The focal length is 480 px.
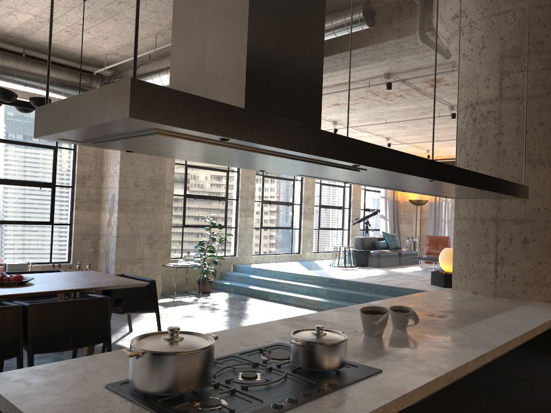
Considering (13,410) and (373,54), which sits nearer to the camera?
(13,410)

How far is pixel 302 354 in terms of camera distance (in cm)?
167

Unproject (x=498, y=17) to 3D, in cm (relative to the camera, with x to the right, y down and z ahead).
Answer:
(173, -147, 370)

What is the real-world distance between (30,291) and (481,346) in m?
3.78

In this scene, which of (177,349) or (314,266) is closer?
(177,349)

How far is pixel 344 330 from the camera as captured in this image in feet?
7.77

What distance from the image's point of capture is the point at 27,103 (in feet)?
15.7

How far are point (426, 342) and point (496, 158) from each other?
2.12m

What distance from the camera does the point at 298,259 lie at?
12.2m

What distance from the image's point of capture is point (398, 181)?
2396 mm

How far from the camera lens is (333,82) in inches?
293

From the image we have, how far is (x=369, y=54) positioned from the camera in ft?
17.0

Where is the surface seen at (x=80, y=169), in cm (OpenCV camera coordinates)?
(-325, -61, 796)

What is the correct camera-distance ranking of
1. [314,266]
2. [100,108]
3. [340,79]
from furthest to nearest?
[314,266] → [340,79] → [100,108]

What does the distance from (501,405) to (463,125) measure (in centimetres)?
253

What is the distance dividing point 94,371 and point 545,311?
9.35ft

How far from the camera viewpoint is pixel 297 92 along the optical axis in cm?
160

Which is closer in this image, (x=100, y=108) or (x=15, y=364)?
(x=100, y=108)

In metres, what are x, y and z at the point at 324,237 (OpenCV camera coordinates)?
(1.35, 0.85, 13.11)

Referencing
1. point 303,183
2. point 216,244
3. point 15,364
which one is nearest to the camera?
point 15,364

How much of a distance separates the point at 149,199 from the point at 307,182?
16.8 ft

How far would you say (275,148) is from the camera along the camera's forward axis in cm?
143

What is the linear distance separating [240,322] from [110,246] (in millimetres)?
2705
